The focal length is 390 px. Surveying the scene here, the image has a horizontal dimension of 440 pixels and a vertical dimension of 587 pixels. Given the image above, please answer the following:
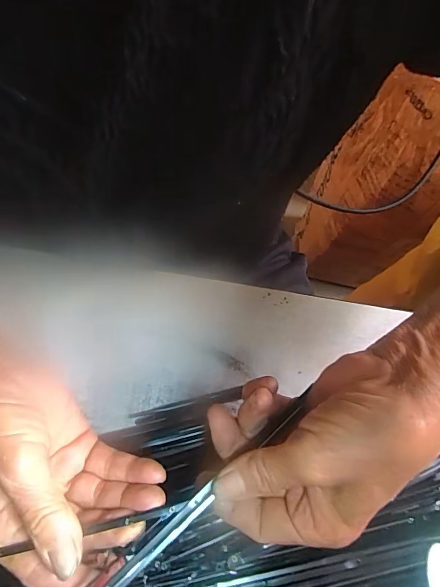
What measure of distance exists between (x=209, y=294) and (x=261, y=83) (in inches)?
6.28

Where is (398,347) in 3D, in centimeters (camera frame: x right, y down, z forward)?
(8.1, 2.5, 18.1)

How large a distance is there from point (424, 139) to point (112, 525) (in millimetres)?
661

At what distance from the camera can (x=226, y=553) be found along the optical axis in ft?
0.669

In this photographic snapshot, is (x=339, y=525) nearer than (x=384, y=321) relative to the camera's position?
Yes

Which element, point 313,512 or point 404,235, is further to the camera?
point 404,235

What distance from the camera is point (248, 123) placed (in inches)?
7.14

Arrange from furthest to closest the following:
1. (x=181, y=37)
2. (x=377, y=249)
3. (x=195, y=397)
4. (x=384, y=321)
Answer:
(x=377, y=249) → (x=384, y=321) → (x=195, y=397) → (x=181, y=37)

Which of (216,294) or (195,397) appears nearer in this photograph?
(195,397)

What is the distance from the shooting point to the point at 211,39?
6.07 inches

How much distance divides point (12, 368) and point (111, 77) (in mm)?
151

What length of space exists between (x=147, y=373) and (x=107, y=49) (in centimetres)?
19.4

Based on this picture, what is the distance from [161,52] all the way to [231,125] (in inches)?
1.66

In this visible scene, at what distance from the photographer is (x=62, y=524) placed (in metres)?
0.172

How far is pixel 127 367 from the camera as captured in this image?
0.890 feet

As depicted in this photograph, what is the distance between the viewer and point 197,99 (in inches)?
6.71

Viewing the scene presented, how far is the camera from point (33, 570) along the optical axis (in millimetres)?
171

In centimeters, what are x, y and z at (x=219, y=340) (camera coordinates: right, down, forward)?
(-0.1, 3.5, 28.6)

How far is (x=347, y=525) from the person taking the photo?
0.165 meters

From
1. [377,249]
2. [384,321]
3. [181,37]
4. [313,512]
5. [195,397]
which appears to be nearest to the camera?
[181,37]

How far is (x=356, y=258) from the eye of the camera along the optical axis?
96.2 centimetres

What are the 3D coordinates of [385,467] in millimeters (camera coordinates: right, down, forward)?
(65, 70, 153)

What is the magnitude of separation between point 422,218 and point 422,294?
0.927 feet
